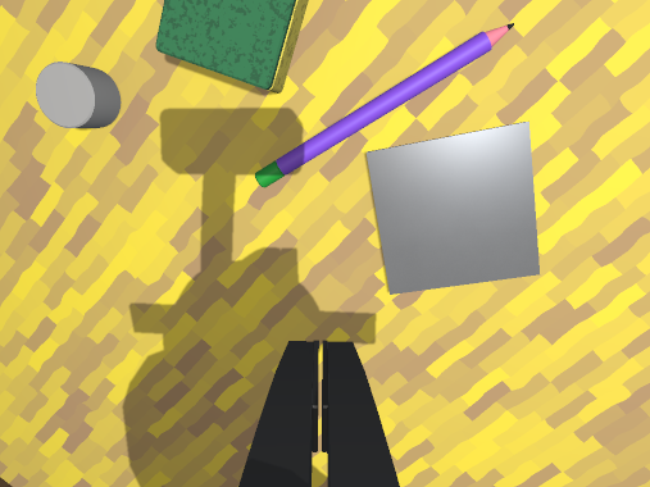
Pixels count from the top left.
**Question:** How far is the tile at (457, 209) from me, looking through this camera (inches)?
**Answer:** That's 9.0 in.

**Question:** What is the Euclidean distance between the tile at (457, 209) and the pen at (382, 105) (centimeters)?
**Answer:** About 6.8 cm.

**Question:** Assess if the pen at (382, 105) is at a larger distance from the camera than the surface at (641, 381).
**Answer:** no

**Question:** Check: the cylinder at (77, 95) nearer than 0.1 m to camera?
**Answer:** no

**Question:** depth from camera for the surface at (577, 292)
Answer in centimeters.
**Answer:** Depth: 23.8 cm.

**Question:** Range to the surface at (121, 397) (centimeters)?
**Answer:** Estimated at 29.5 cm.

